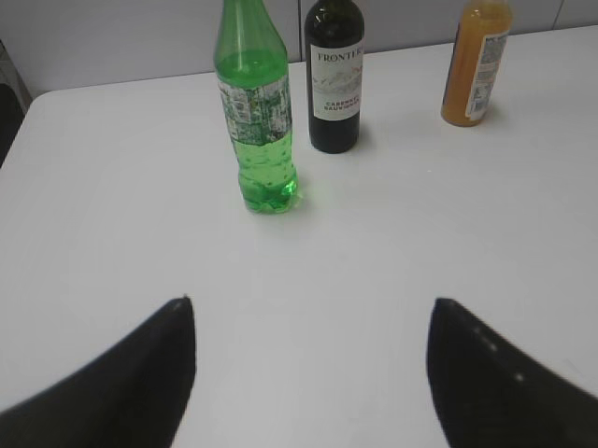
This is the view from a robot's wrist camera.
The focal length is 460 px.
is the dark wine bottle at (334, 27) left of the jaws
no
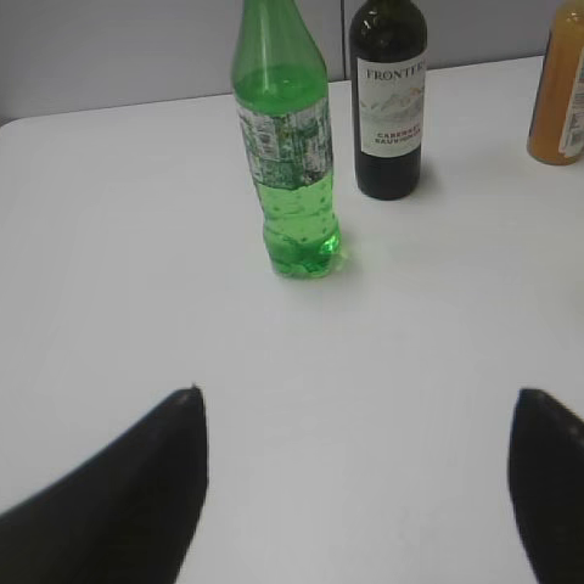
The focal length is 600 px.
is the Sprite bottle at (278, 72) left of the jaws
yes
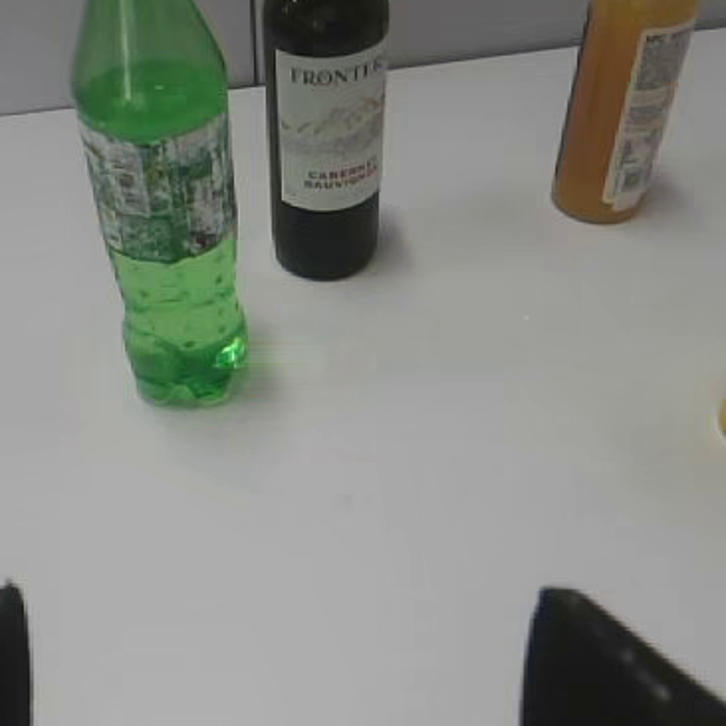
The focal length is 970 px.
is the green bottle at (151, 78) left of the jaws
yes
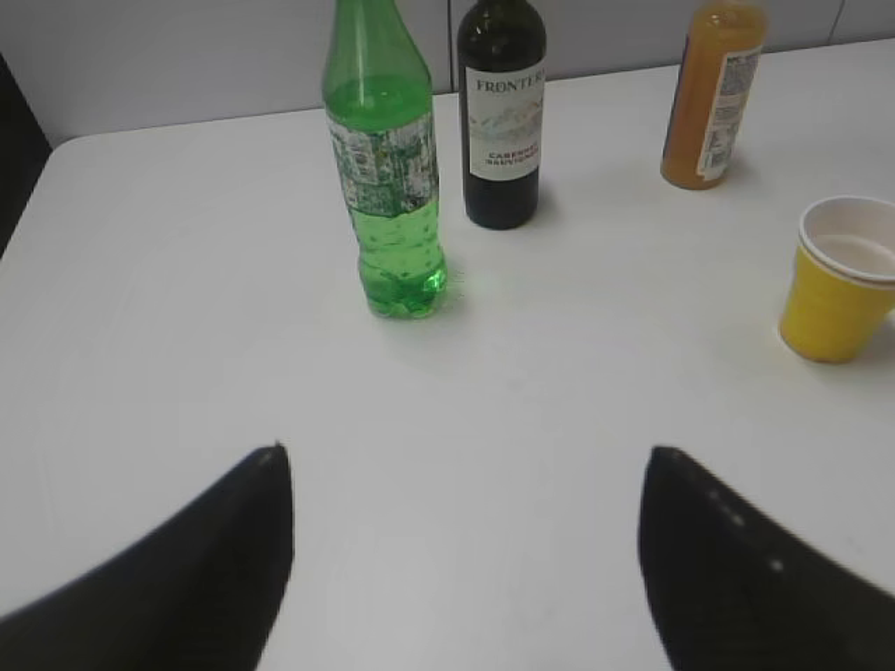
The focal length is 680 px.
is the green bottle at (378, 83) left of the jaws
yes
